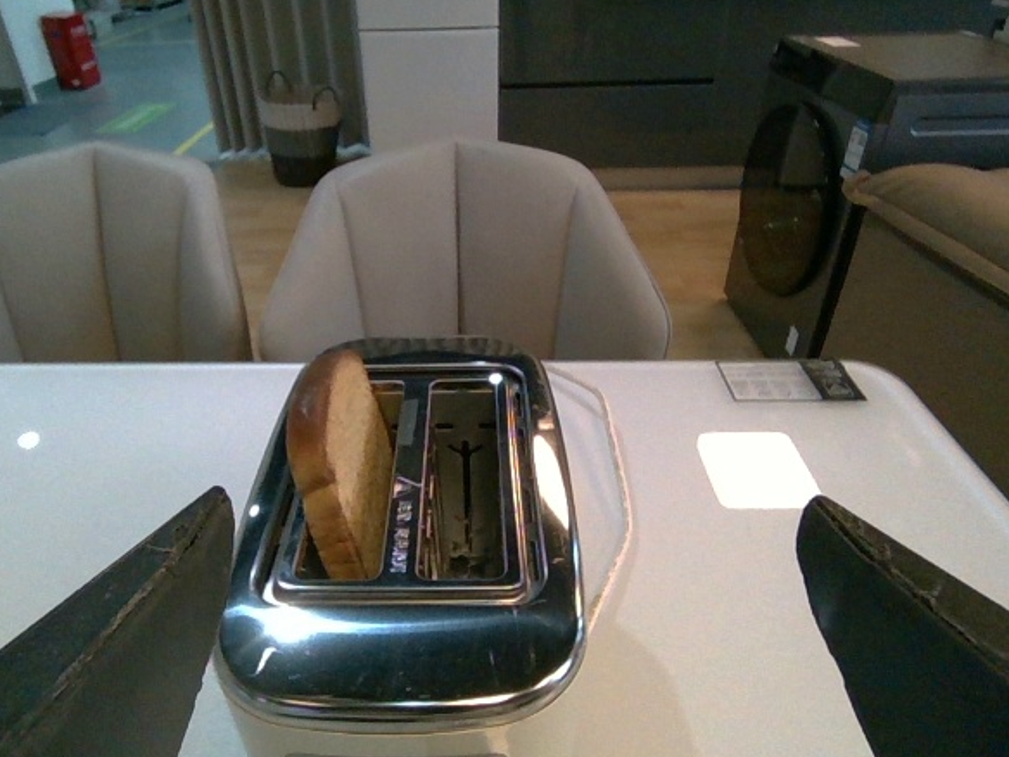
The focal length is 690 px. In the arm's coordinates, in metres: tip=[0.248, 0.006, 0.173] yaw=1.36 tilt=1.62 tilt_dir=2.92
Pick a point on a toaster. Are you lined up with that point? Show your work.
Toaster: at (408, 633)
Spot straight below the gripper: below the picture
Gap right in the picture ~ -0.031 m
Gap up in the picture ~ 0.108 m
Picture right, in the arm's axes = (cos(yaw), sin(yaw)) = (cos(1.36), sin(1.36)) = (0.209, 0.978)
Picture up, in the arm's axes = (-sin(yaw), cos(yaw)) = (-0.978, 0.209)
Move = gap right * picture right + gap up * picture up = -0.031 * (0.209, 0.978) + 0.108 * (-0.978, 0.209) = (-0.112, -0.008) m
New position = tip + move = (0.248, 0.006) + (-0.112, -0.008) = (0.136, -0.002) m
Length of the move = sqrt((-0.112)**2 + (-0.008)**2) = 0.112 m
Lined up (within 0.02 m)? 0.112 >= 0.02, so no
